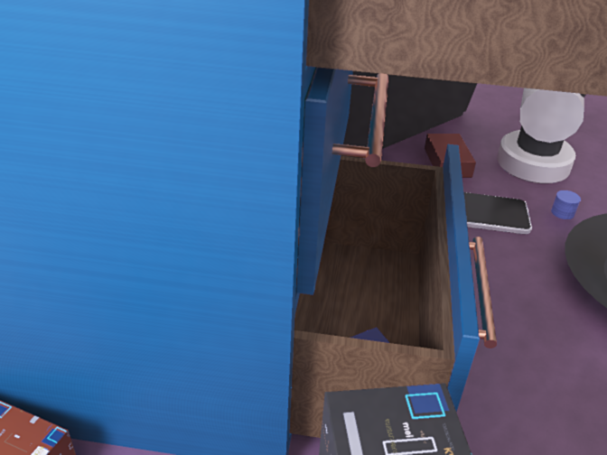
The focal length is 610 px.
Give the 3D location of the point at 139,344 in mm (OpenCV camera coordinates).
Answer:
(-120, 86, 451)

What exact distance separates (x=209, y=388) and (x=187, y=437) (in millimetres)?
73

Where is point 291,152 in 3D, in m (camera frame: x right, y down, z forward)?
(-0.007, -0.041, 0.334)

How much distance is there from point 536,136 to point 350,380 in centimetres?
55.1

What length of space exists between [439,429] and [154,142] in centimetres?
21.8

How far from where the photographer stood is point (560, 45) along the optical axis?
1.002 ft

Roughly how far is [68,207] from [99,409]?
208mm

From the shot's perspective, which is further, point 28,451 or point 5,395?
point 5,395

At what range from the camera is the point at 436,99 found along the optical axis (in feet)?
3.206

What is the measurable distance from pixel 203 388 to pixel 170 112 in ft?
0.765

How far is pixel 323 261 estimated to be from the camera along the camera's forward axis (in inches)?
28.22

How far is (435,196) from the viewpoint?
2.071 feet

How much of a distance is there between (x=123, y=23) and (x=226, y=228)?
0.130 meters

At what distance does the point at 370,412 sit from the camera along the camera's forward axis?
0.322 metres

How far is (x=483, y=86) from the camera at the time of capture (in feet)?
3.865

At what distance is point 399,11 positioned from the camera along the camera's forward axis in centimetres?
30.7

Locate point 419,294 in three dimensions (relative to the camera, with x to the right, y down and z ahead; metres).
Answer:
(0.127, 0.074, 0.671)

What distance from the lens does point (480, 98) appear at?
1133mm

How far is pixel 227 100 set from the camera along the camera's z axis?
322mm
